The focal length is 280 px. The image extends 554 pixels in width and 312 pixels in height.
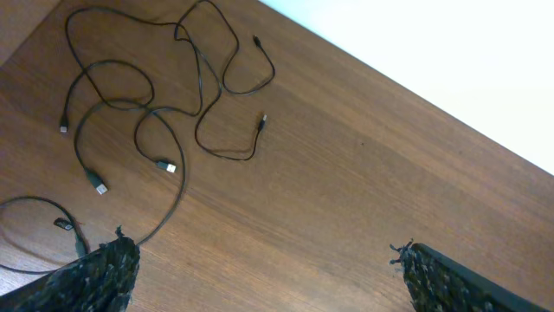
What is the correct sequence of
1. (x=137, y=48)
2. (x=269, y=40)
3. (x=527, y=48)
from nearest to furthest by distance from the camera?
(x=527, y=48) → (x=137, y=48) → (x=269, y=40)

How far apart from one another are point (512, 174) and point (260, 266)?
1.980 ft

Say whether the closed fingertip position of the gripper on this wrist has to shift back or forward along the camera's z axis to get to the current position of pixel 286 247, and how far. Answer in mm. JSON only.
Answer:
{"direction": "forward", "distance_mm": 402}

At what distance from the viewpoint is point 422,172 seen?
58.6 cm

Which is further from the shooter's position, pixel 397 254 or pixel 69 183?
pixel 397 254

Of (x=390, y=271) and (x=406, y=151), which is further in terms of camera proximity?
(x=406, y=151)

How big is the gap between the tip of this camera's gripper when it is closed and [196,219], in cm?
41.1

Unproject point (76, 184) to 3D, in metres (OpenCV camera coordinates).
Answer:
(-0.324, 0.045, 0.449)

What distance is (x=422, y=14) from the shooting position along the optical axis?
45.6 centimetres

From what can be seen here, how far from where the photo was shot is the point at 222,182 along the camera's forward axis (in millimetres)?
498

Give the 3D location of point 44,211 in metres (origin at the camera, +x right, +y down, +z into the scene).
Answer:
(-0.363, 0.086, 0.433)

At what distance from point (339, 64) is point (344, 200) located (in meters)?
0.286

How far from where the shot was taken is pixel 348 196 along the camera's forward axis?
0.541 meters

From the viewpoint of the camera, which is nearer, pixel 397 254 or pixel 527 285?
pixel 397 254

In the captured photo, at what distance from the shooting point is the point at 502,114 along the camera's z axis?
1.851 feet

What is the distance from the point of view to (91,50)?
49.5 cm

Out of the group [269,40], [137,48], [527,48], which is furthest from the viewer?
[269,40]

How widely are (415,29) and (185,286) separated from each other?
1.911 ft

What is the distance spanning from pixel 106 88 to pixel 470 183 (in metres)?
0.749

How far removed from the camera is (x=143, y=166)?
47.5 centimetres

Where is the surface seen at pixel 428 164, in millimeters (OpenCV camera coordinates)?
(319, 17, 593)

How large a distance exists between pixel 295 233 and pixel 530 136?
53.3 centimetres

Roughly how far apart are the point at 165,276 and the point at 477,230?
616 millimetres

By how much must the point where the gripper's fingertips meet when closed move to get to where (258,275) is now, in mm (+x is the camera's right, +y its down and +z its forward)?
(-32, 169, 384)

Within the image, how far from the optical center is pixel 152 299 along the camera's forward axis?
43.9 centimetres

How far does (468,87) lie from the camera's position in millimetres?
542

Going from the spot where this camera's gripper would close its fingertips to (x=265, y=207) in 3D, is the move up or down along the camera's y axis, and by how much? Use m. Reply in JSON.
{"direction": "down", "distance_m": 0.058}
